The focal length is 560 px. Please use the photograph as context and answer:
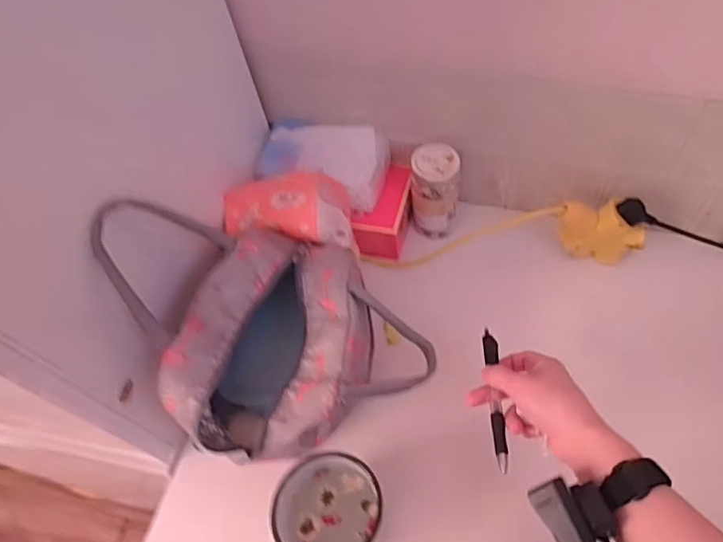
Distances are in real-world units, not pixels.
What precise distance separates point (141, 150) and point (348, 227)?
0.746 feet

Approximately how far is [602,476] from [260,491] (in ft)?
1.12

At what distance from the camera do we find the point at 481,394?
1.731 ft

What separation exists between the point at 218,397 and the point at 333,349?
146 mm

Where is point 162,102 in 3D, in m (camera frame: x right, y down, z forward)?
(-0.207, -0.177, 0.609)

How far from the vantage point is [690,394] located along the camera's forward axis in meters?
0.61

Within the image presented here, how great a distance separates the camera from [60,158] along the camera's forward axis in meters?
0.53

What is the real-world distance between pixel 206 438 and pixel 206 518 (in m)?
0.11

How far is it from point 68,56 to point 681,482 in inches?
30.07

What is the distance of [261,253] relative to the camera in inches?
21.71

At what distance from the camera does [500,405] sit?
504 millimetres

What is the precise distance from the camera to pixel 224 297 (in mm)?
542

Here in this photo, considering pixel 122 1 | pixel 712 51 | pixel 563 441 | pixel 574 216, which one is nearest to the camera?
pixel 563 441

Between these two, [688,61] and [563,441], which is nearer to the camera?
[563,441]

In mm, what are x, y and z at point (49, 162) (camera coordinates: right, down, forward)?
(-274, -96, 525)

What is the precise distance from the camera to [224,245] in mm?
540

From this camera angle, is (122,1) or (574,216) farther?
(574,216)

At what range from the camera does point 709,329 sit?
612 mm

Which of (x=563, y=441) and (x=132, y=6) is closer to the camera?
(x=563, y=441)

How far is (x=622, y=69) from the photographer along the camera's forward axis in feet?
1.83

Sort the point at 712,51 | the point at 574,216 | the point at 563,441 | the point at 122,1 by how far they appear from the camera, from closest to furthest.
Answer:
the point at 563,441 < the point at 712,51 < the point at 122,1 < the point at 574,216

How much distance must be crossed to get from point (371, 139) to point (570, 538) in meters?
0.46

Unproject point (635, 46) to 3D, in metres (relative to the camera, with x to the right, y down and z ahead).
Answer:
(0.280, -0.229, 0.543)
